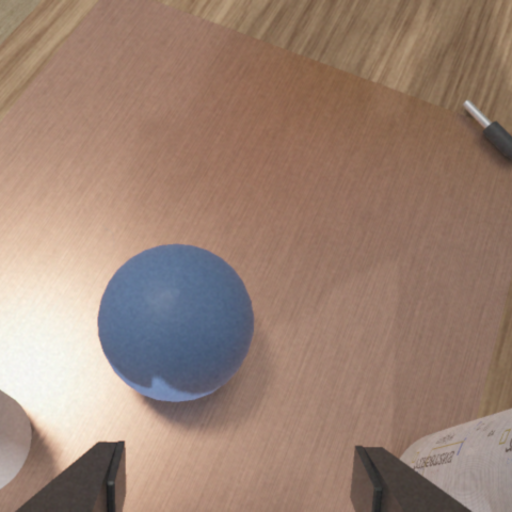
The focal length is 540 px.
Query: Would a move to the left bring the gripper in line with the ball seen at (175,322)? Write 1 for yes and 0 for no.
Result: 1
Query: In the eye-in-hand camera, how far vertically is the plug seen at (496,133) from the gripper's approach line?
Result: 8.3 centimeters up in the tool frame.
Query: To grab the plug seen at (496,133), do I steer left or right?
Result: I'd say right.
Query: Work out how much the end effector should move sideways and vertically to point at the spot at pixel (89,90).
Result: Shift it 7.0 centimeters left and 10.5 centimeters up.
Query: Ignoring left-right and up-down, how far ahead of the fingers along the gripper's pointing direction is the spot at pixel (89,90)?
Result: 16.5 centimeters from the fingertips.
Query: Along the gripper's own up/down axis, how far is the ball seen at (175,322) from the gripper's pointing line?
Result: That's 2.8 centimeters up, gripper frame.
